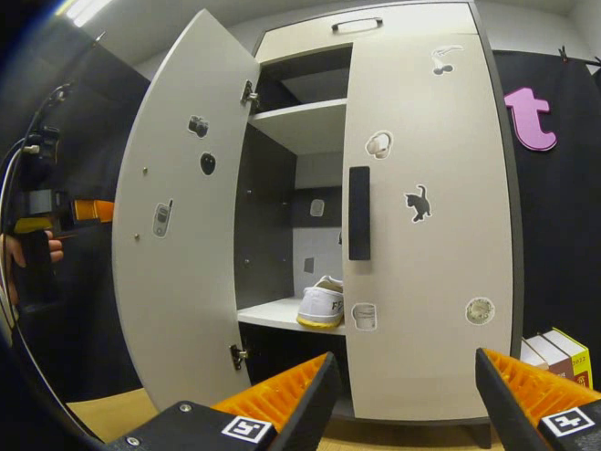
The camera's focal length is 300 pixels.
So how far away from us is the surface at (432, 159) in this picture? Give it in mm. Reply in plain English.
The camera is separated from the surface at (432, 159) by 424 mm.

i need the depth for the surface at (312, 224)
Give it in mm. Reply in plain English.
The depth of the surface at (312, 224) is 909 mm.

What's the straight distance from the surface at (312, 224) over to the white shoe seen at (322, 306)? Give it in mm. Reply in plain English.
The 3D distance between the surface at (312, 224) and the white shoe seen at (322, 306) comes to 439 mm.

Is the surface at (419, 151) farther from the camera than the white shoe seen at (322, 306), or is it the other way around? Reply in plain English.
Checking the surface at (419, 151) against the white shoe seen at (322, 306), the farther from the camera turns out to be the white shoe seen at (322, 306).

